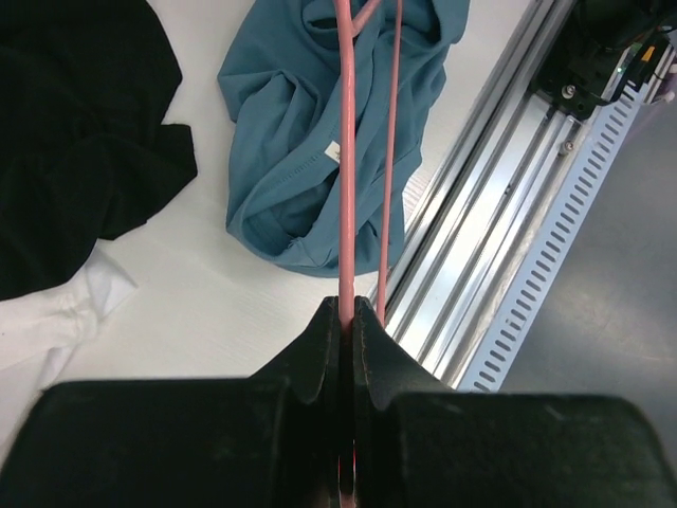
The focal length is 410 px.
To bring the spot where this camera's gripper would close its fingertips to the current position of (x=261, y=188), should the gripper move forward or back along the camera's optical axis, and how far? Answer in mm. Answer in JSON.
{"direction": "forward", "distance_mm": 156}

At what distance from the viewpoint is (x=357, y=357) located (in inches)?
3.56

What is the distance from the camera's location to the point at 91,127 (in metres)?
0.311

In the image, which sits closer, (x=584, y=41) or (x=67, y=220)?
(x=67, y=220)

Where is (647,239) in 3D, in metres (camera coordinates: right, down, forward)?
(0.319, -0.016, 0.429)

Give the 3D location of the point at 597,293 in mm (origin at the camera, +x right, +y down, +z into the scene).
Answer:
(257, 40, 415)

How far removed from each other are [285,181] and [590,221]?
0.315 metres

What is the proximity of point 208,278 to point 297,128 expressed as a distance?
0.472 feet

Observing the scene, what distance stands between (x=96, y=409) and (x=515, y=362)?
420 millimetres

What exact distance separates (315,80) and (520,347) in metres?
0.310

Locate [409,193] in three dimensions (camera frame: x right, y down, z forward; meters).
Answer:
(0.061, -0.057, 0.384)

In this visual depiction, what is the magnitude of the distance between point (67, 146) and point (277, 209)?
0.163 metres

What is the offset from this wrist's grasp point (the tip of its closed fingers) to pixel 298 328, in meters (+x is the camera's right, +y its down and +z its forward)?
(-0.040, 0.045, 0.211)

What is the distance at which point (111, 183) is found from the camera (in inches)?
11.76

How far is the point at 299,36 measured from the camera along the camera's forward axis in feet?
1.135

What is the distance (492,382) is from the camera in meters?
0.391

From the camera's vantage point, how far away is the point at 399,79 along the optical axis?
0.335 meters

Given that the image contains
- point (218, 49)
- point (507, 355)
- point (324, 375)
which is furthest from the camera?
point (507, 355)

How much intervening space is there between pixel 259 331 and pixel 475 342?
20.0 centimetres

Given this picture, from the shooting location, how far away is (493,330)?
393 millimetres

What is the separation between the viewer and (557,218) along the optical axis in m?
0.409

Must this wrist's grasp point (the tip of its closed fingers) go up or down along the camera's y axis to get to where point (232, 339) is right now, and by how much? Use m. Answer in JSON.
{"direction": "down", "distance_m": 0.052}

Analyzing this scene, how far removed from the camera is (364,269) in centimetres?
36.0

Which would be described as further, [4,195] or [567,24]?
[567,24]

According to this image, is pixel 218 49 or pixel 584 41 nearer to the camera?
pixel 218 49

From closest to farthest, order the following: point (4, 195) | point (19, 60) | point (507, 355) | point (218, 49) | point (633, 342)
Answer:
point (4, 195) → point (19, 60) → point (218, 49) → point (507, 355) → point (633, 342)

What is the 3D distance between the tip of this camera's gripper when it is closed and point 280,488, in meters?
0.113
